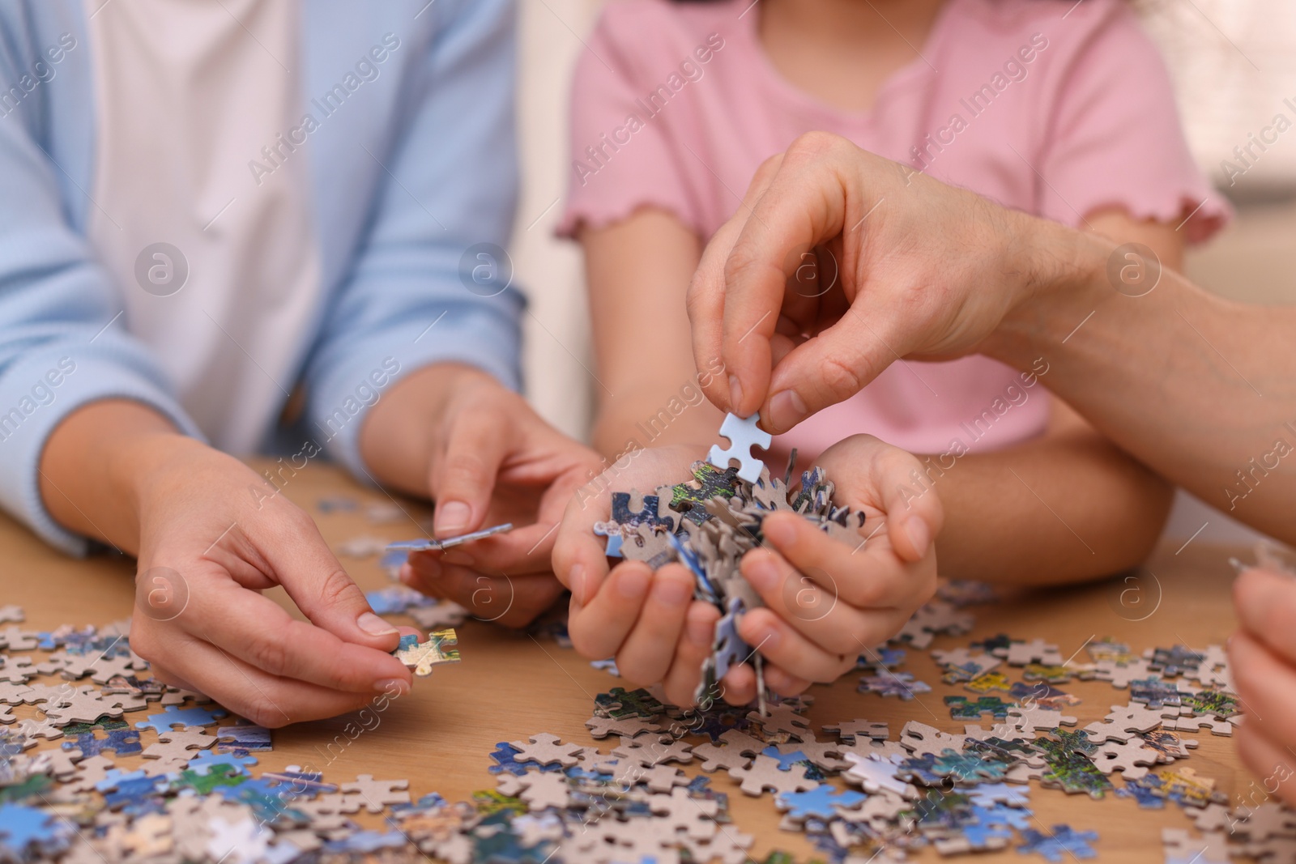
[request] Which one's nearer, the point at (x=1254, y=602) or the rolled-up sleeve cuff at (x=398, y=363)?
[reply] point at (x=1254, y=602)
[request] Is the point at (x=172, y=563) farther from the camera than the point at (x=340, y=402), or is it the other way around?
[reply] point at (x=340, y=402)
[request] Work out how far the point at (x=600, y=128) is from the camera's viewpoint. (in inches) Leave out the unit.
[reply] 20.7
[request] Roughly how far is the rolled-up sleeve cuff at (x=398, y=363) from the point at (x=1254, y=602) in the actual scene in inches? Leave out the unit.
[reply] 13.4
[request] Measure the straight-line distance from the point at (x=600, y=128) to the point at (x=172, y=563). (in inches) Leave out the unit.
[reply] 10.7
